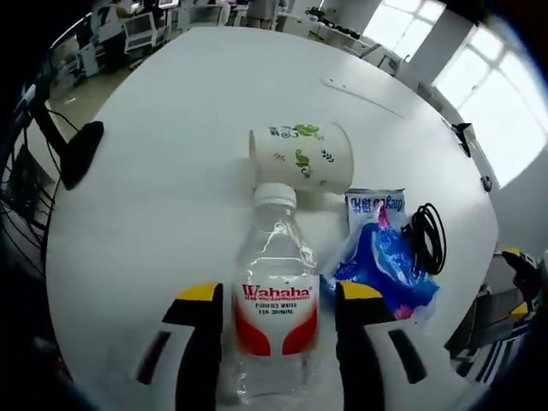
point-to-point distance the blue plastic bag at 383,270–pixel 366,194 = 8.2cm
more distant of the blue plastic bag at 383,270 / the white tabletop at 171,154 = the white tabletop
dist pixel 351,253 to pixel 206,265 = 11.7cm
more distant: pixel 324,247 or the paper cup at 301,157 = pixel 324,247
pixel 225,102 range from camera = 21.9cm
